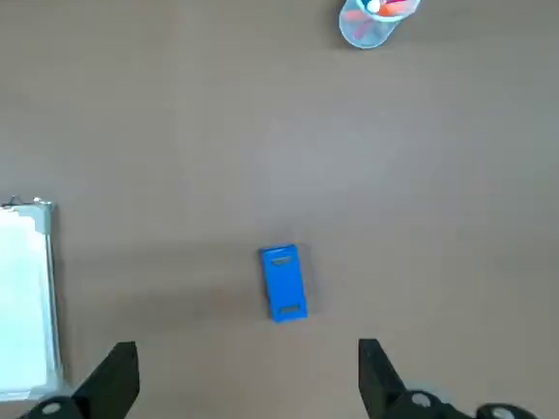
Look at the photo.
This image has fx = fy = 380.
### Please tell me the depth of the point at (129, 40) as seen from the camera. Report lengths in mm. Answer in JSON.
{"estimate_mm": 560}

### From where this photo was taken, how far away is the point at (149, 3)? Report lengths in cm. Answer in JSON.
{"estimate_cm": 56.0}

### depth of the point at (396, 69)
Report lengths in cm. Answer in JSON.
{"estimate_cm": 57.5}

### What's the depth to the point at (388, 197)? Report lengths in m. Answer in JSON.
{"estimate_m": 0.579}

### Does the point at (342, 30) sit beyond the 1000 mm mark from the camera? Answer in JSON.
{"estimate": false}

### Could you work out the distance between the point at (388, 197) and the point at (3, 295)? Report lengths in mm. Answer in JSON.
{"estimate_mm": 604}

